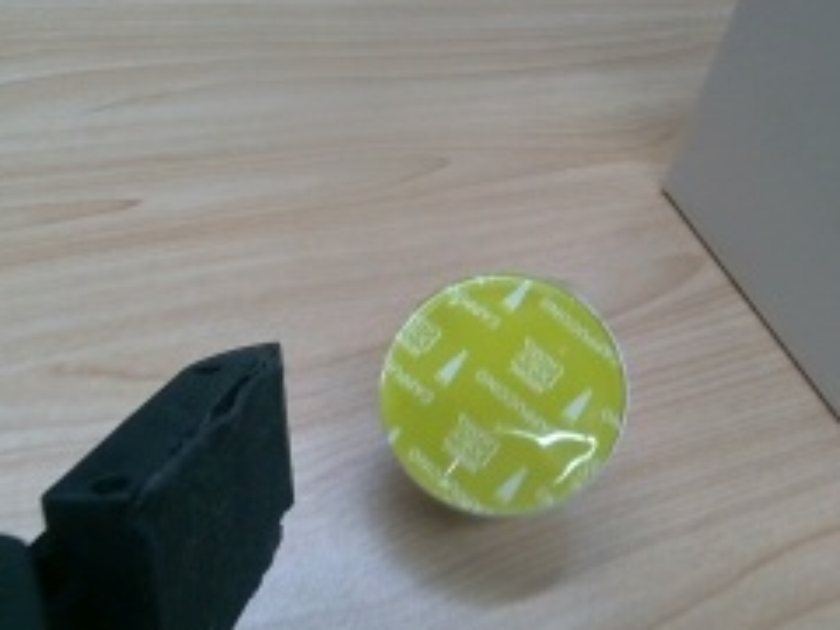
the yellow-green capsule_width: 0.052 m
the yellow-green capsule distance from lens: 0.159 m
